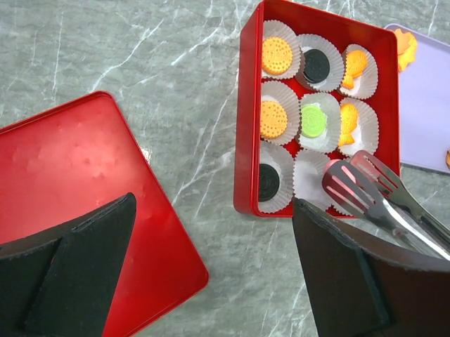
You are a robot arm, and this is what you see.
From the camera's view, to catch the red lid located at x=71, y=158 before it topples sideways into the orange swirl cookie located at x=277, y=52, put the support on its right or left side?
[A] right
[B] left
A
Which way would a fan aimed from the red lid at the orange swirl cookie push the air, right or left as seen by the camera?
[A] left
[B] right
B
